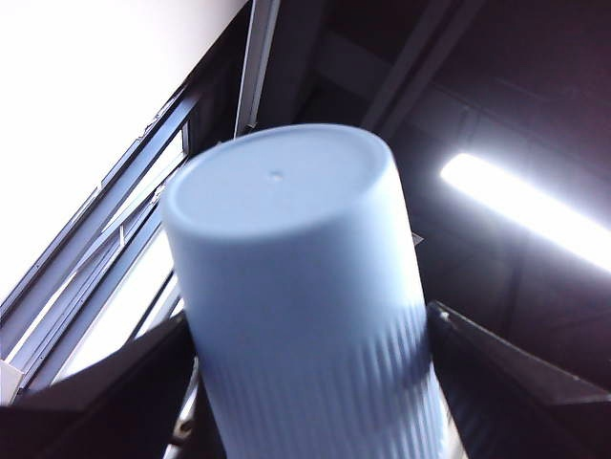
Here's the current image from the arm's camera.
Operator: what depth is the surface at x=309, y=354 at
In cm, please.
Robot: 9.4 centimetres
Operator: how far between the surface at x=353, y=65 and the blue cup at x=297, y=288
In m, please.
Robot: 3.010 metres
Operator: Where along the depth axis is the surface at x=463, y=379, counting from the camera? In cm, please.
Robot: 10.7 centimetres
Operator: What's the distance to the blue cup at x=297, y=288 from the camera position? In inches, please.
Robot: 3.5 inches
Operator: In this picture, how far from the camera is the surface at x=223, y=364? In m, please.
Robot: 0.101 metres
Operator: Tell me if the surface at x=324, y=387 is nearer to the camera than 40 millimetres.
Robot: no
